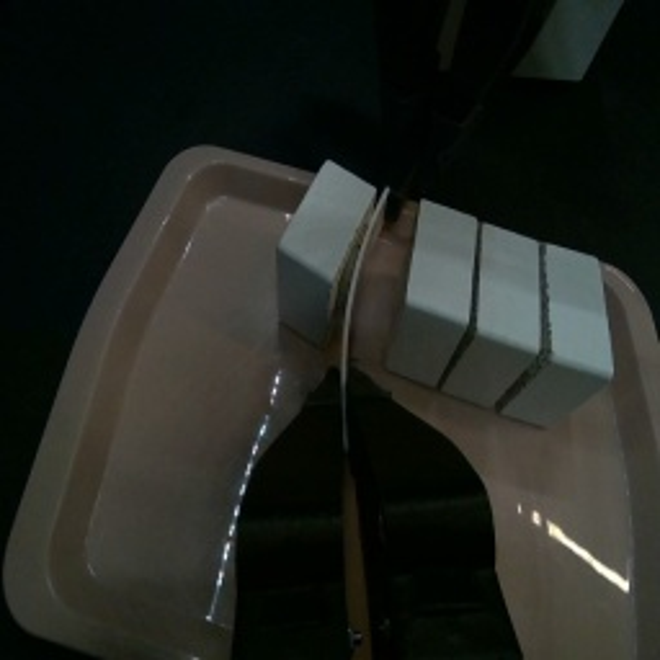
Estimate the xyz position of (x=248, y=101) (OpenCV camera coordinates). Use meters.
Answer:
(-0.044, -0.092, 0.213)

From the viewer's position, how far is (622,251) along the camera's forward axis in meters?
0.204

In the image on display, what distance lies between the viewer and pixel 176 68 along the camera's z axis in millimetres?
216

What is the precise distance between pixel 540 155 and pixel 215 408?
19.7 centimetres

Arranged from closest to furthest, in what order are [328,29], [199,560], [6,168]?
1. [199,560]
2. [6,168]
3. [328,29]

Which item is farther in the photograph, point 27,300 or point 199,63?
point 199,63

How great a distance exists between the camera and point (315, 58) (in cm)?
22.9

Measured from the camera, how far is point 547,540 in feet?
0.485

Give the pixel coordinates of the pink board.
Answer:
(155, 491)

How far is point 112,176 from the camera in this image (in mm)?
187

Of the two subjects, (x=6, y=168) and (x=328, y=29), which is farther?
(x=328, y=29)

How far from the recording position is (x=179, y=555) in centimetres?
13.5

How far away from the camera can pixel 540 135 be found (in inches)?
8.93

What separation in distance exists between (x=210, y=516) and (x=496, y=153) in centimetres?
19.5

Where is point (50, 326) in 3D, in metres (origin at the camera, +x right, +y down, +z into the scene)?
(-0.112, -0.002, 0.159)

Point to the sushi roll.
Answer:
[475, 310]

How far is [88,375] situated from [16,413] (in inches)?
1.31

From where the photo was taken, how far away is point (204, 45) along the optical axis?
0.735 feet

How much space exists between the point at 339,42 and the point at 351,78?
0.024 meters
